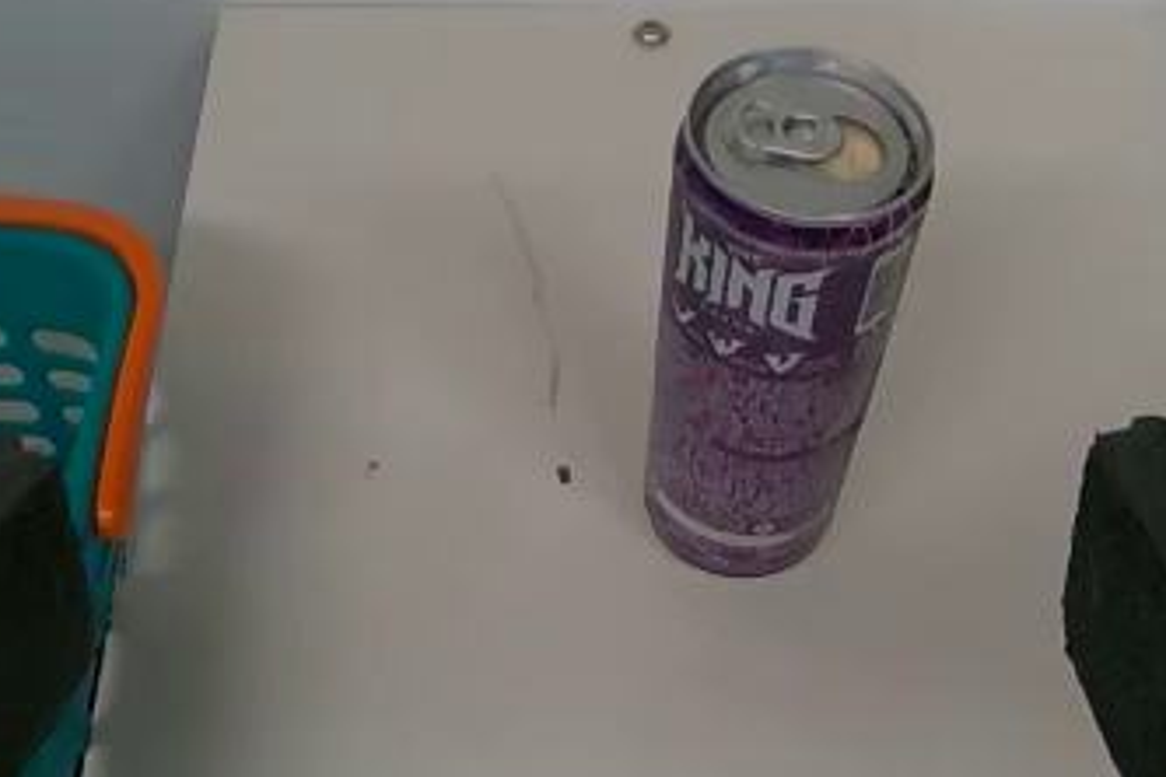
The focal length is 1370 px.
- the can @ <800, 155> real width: 5.3 centimeters
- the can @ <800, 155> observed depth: 28.9 centimeters
